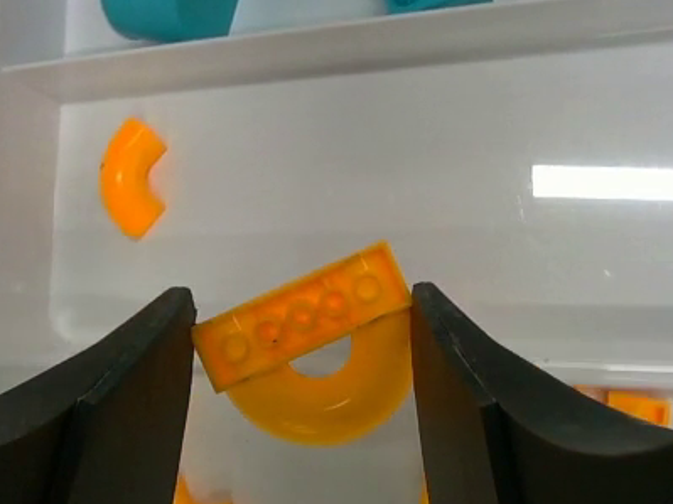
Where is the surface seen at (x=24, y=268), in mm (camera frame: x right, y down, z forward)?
(-115, 6, 244)

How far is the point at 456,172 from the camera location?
0.214 m

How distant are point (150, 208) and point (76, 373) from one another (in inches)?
6.04

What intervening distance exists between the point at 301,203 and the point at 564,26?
101 millimetres

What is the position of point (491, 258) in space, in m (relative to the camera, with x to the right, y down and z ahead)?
(0.048, 0.002, 0.209)

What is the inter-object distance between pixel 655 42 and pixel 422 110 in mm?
73

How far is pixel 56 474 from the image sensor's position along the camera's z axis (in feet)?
0.245

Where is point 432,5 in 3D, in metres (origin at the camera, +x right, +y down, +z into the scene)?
(0.029, -0.075, 0.199)

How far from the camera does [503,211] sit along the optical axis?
209mm

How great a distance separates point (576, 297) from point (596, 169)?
0.039 m

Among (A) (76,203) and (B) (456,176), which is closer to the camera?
(B) (456,176)

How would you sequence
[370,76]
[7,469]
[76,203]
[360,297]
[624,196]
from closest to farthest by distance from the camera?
1. [7,469]
2. [360,297]
3. [624,196]
4. [370,76]
5. [76,203]

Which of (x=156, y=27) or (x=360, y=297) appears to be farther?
(x=156, y=27)

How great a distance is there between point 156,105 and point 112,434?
0.593 feet

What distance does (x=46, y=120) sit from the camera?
0.835 feet

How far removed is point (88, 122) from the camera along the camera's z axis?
25.8cm

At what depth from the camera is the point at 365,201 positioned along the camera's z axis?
0.222 m

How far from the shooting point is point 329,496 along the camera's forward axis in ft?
0.728

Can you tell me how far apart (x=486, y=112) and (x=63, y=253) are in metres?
0.167

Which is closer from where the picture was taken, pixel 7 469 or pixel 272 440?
pixel 7 469

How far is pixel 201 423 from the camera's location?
9.38 inches

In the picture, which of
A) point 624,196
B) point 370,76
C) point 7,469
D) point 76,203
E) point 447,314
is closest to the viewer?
point 7,469

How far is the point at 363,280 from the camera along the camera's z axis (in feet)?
0.480
